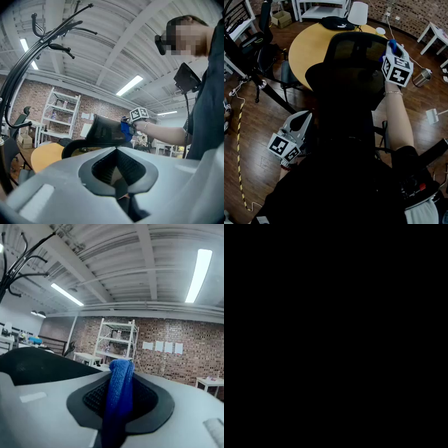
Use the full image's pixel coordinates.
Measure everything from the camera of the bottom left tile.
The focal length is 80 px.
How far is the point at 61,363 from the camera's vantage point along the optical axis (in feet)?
0.624

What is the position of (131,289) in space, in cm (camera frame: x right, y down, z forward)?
(57.6, -140.0, 224.7)

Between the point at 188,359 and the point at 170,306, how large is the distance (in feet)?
5.119

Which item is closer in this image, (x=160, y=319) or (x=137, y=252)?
(x=137, y=252)

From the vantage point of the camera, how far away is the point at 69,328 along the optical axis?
4.026 metres

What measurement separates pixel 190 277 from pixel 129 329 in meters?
2.080

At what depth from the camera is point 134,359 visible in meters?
2.414

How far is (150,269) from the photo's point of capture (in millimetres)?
1063

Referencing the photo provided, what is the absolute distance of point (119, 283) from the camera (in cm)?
210.4

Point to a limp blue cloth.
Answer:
(120, 394)

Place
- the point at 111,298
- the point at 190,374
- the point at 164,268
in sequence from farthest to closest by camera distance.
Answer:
the point at 111,298 > the point at 190,374 > the point at 164,268

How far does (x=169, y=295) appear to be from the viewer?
6.269ft

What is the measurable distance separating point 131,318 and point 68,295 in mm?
2128

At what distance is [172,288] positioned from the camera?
162.1 cm

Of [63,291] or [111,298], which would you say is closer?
[63,291]

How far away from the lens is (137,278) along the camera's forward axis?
5.863ft

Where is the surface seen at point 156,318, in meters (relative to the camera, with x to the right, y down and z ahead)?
(1.392, -0.547, 2.344)

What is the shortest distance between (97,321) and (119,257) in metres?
2.507
